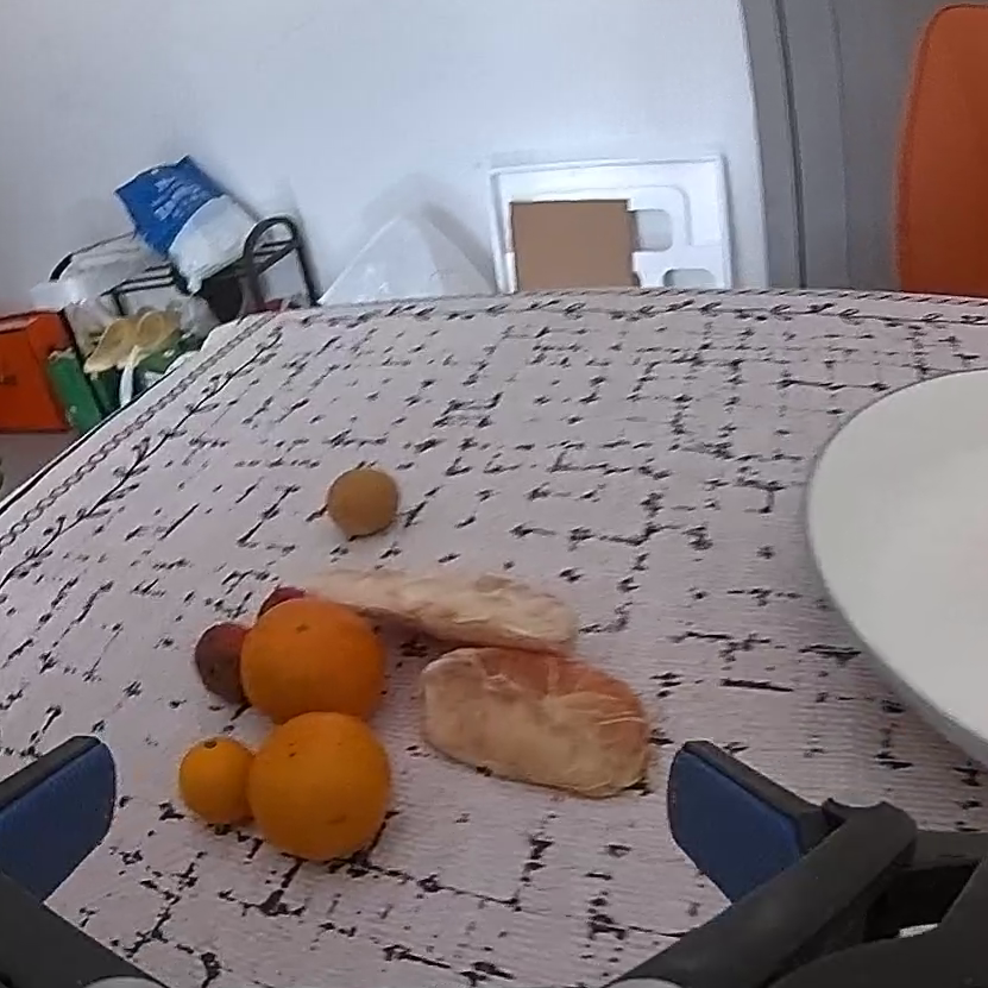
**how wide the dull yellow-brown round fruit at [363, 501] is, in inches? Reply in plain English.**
To fit around the dull yellow-brown round fruit at [363, 501], the fingers should spread 1 inch.

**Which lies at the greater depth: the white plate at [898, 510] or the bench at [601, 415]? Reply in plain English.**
Looking at the white plate at [898, 510] and the bench at [601, 415], the one further back is the bench.

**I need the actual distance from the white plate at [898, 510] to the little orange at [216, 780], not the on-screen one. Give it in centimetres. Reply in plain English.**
The vector from the white plate at [898, 510] to the little orange at [216, 780] has a length of 23 centimetres.

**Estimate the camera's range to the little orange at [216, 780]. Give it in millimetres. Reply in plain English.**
Along the camera's viewing axis, the little orange at [216, 780] is 234 millimetres out.

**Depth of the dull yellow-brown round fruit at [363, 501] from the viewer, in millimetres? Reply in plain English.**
Relative to the camera, the dull yellow-brown round fruit at [363, 501] sits at a depth of 331 millimetres.

